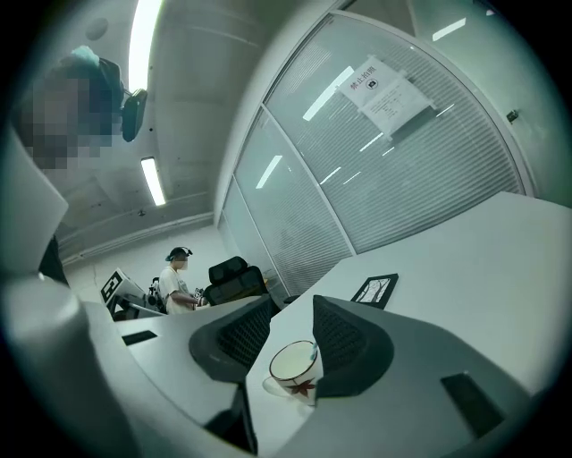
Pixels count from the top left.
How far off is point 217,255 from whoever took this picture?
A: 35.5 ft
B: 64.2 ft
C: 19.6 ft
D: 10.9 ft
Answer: D
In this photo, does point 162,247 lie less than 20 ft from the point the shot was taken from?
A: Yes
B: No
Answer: A
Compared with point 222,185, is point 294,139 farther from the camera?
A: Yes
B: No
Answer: B
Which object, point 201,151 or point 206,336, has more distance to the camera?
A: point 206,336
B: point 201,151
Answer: B
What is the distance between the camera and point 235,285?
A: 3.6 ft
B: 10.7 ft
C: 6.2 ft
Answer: A
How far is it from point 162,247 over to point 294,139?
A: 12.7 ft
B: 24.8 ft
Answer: A
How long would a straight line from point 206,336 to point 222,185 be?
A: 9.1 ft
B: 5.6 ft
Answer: A
